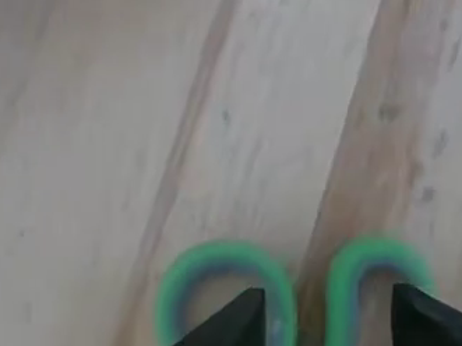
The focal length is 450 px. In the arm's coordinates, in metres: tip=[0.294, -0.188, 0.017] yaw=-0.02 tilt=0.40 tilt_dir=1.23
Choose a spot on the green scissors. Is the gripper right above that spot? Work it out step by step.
Green scissors: pixel (222, 257)
Where the gripper would land: (307, 291)
Offset right in the picture ≈ -0.025 m
Offset up in the picture ≈ 0.009 m
Picture right, in the arm's axes = (cos(yaw), sin(yaw)) = (cos(-0.02), sin(-0.02)) = (1.000, -0.020)
Picture up, in the arm's axes = (-sin(yaw), cos(yaw)) = (0.020, 1.000)
Move = offset right * picture right + offset up * picture up = -0.025 * (1.000, -0.020) + 0.009 * (0.020, 1.000) = (-0.025, 0.009) m
Target = tip + move = (0.294, -0.188) + (-0.025, 0.009) = (0.269, -0.179) m
Distance to move = sqrt((-0.025)^2 + 0.009^2) = 0.027 m
Lined up (within 0.02 m)? 0.027 >= 0.02, so no
